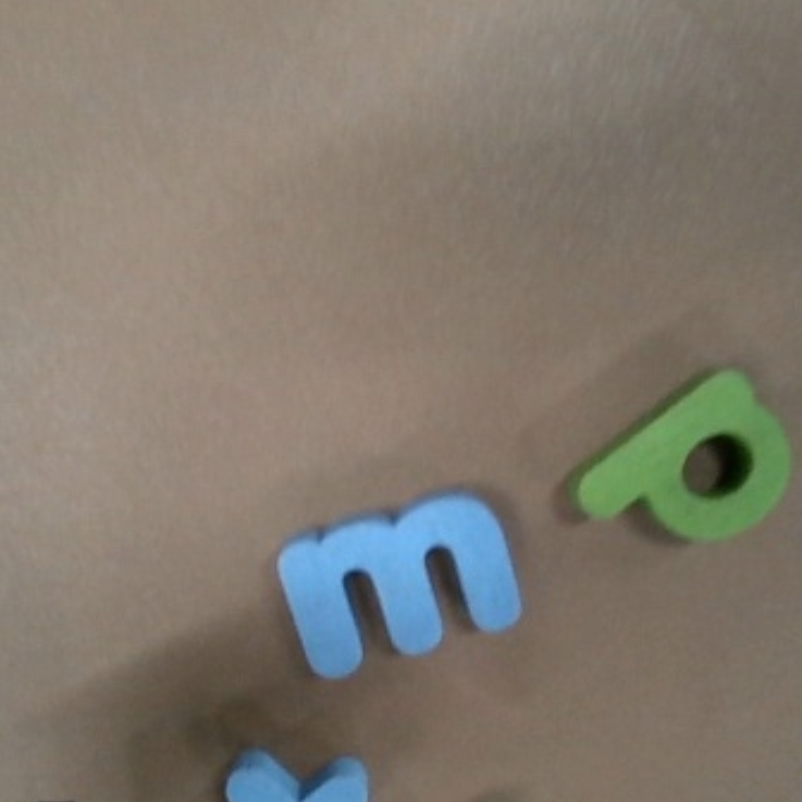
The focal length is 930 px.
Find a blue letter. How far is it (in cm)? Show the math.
Location: (387, 547)
Edge pixels: (380, 516), (420, 651)
Apparent span = sqrt((420 - 380)**2 + (651 - 516)**2) = 141 px
Physical span ~ 2.3 cm
Depth = focal length * physical span / apparent span = 930 * 2.3 / 141 = 15.2 cm
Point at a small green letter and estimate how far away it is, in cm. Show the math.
Location: (714, 414)
Edge pixels: (644, 418), (732, 535)
Apparent span = sqrt((732 - 644)**2 + (535 - 418)**2) = 146 px
Physical span ~ 2.4 cm
Depth = focal length * physical span / apparent span = 930 * 2.4 / 146 = 15.3 cm
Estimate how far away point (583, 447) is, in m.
0.15
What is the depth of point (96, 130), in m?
0.14
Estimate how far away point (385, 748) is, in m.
0.16
